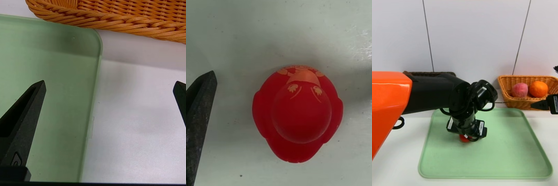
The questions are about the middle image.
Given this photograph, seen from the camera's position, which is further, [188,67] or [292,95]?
[188,67]

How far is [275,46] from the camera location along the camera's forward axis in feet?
0.38

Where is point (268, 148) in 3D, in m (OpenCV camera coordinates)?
(-0.006, 0.034, 0.141)

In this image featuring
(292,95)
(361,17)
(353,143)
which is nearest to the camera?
(292,95)

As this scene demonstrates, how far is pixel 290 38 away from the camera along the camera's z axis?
0.12 meters

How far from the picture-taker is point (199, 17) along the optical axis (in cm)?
11.3

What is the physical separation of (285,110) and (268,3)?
56 millimetres

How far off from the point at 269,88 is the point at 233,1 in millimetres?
47

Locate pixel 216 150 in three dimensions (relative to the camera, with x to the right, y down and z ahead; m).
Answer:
(-0.039, 0.036, 0.142)

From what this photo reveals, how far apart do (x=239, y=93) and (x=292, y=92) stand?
48mm

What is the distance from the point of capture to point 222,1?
0.359 feet

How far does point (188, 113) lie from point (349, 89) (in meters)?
0.08

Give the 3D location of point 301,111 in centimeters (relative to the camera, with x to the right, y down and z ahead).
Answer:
(0.9, 0.7, 8.6)

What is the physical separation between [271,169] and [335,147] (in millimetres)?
44

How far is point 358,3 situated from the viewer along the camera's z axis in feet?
0.35

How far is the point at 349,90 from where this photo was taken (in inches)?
4.93

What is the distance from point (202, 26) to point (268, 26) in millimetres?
34

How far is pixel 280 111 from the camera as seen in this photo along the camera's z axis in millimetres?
89

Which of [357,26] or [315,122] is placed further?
[357,26]

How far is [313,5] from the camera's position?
0.358 feet

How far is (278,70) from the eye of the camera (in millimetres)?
122

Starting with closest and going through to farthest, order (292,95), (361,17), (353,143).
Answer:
(292,95), (361,17), (353,143)

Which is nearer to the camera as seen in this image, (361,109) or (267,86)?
(267,86)
